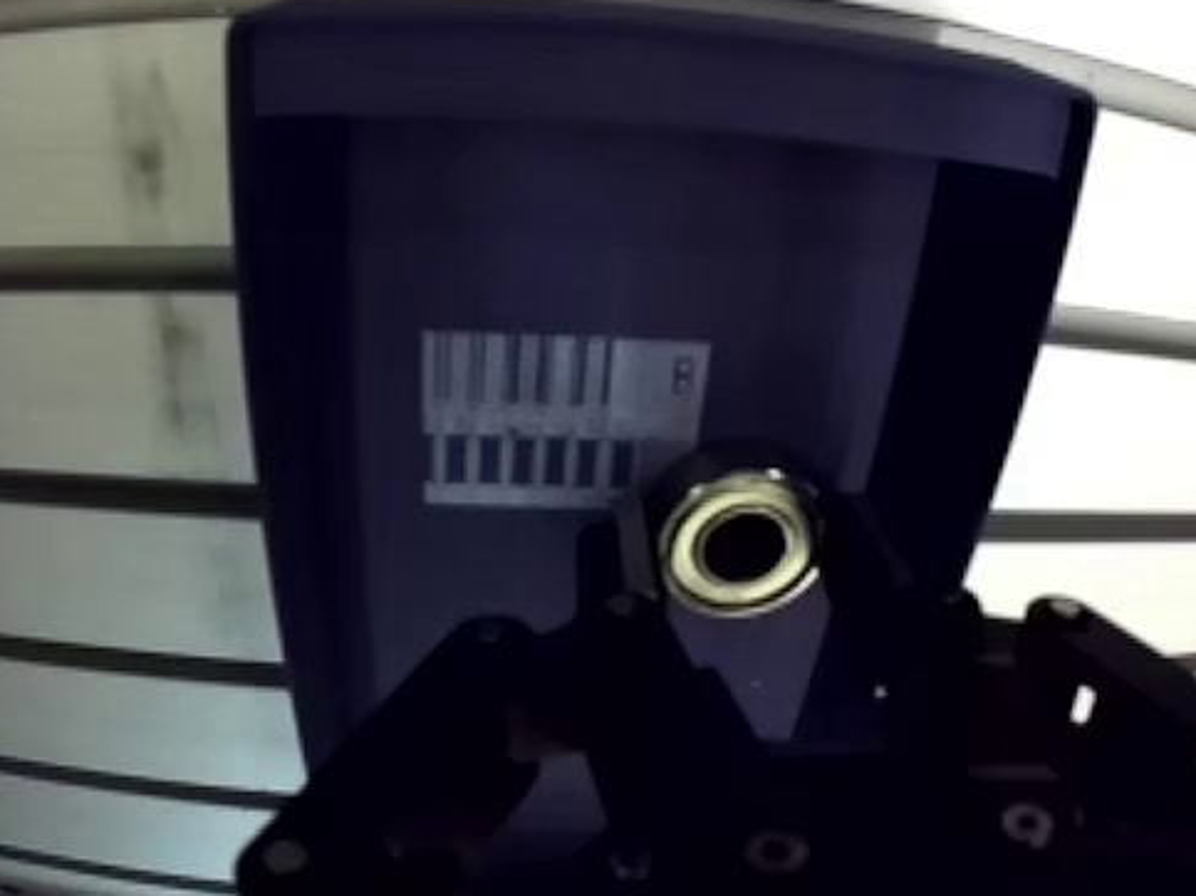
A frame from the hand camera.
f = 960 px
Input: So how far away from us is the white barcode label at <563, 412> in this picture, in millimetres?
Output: 171 mm from the camera.
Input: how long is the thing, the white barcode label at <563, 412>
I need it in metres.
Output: Around 0.050 m long.
